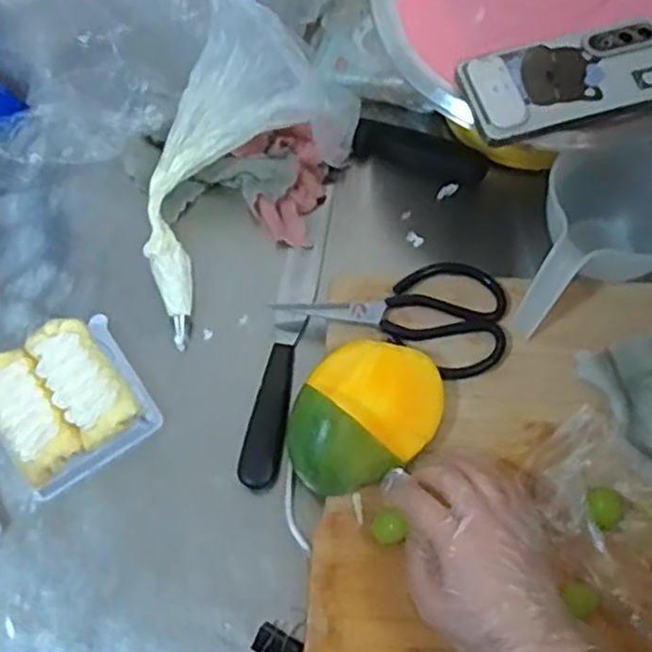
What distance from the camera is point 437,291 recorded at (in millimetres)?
600

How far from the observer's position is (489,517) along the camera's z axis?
461 millimetres

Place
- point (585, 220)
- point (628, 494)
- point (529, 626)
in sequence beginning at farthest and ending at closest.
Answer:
point (585, 220), point (628, 494), point (529, 626)

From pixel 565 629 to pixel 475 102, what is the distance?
1.197ft

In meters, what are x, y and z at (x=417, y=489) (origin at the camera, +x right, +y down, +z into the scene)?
(0.066, 0.117, 0.511)

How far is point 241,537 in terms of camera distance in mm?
558

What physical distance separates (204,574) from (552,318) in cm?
34.4

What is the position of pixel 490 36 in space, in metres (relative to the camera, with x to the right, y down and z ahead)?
(0.138, -0.239, 0.619)

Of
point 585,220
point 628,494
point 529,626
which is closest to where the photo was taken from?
point 529,626

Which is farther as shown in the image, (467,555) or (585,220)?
(585,220)

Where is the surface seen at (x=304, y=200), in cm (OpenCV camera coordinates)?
(-1.7, -10.9, 66.1)

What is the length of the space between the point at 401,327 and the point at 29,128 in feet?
1.215

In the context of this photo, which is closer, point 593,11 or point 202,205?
point 593,11

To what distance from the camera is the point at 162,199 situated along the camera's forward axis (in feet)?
2.134

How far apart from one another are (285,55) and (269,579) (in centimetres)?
39.7

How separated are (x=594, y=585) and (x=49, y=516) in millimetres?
407

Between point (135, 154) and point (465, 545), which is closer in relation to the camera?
point (465, 545)

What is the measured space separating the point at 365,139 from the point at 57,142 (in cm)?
27.3

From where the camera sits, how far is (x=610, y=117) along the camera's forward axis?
0.539 metres

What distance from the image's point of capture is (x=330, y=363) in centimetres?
57.0

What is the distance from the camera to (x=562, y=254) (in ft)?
1.797

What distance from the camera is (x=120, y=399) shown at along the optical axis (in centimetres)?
55.5

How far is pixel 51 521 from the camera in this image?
22.13 inches
